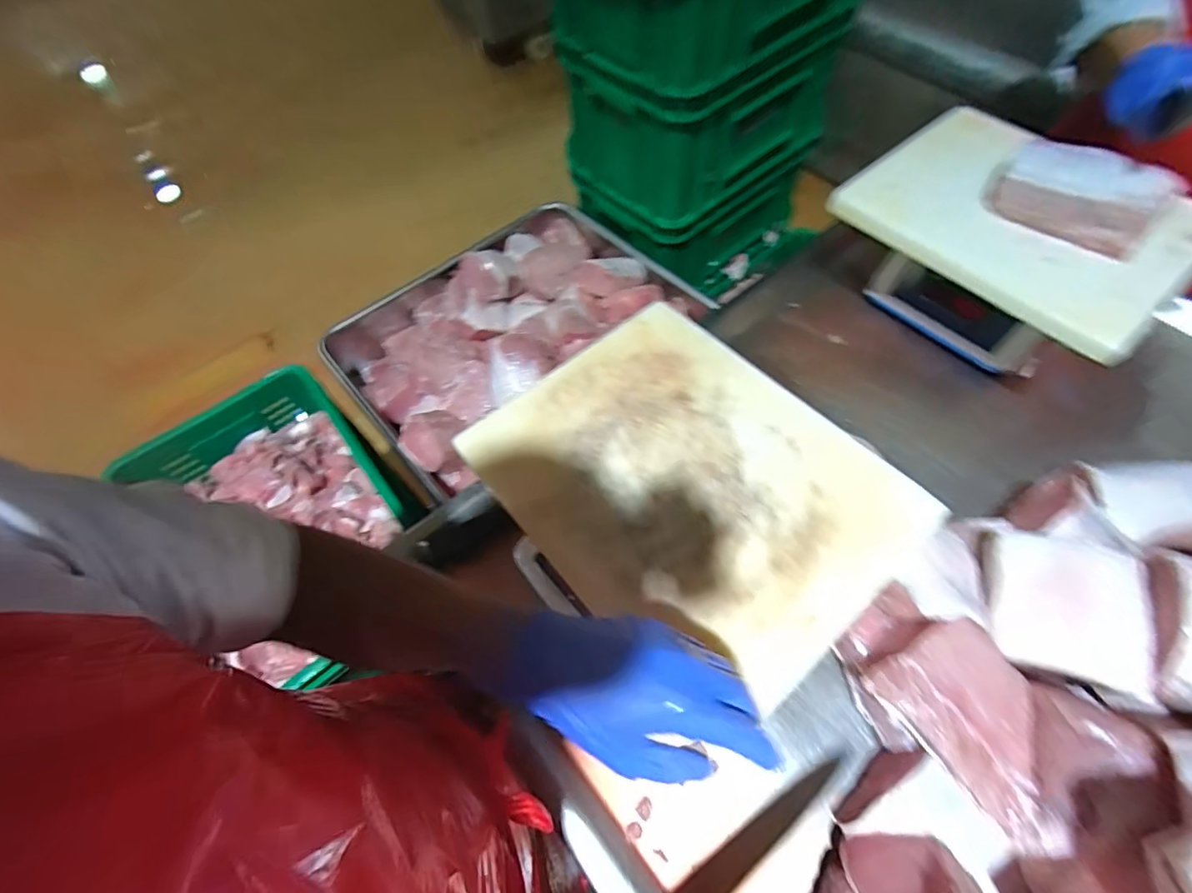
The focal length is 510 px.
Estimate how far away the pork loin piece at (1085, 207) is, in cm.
63.4
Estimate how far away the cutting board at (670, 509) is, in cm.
49.9
